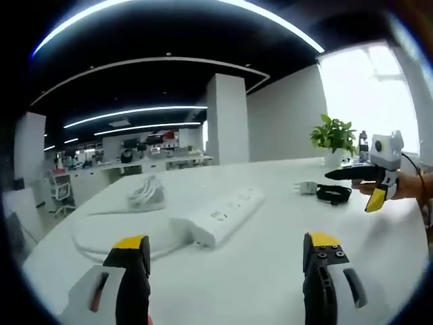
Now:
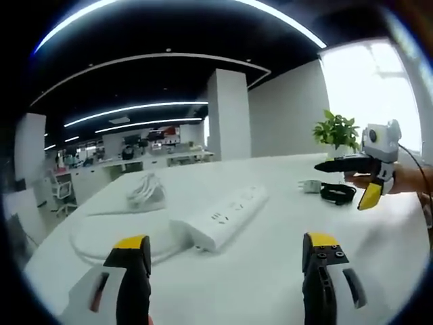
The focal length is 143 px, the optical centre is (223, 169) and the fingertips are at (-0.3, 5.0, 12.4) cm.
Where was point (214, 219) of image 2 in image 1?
[213, 217]
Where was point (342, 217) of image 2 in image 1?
[337, 216]
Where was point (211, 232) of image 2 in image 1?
[211, 229]
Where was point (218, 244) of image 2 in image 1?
[218, 241]
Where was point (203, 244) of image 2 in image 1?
[204, 239]
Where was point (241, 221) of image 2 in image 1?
[239, 219]
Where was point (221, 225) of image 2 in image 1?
[220, 222]
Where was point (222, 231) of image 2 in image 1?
[221, 228]
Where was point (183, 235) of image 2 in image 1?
[183, 232]
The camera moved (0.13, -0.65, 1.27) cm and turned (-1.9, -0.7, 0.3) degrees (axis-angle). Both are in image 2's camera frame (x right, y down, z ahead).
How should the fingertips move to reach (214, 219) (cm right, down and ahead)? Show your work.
Match in image 1: (213, 217)
Lens distortion: small
With the camera's turn undone = (213, 217) rotated by (1.9, 0.7, -0.3) degrees = (215, 212)
Parallax in y = 212 - 219 = -7 px, too small to triangulate
Depth ≈ 18.9 cm
Right of the camera ≈ -1.2 cm
Down from the camera ≈ 6.9 cm
Offset = (right, down, depth) - fingertips = (-1.2, 6.9, 18.9) - (-0.3, 5.0, 12.4) = (-0.9, 1.9, 6.5) cm
Between the fingers? no
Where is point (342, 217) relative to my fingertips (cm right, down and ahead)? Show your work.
Match in image 1: (337, 216)
Lens distortion: too large to triangulate
Depth ≈ 18.5 cm
Right of the camera ≈ 22.0 cm
Down from the camera ≈ 8.8 cm
Offset = (right, down, depth) - fingertips = (22.0, 8.8, 18.5) - (-0.3, 5.0, 12.4) = (22.3, 3.8, 6.1) cm
Between the fingers? no
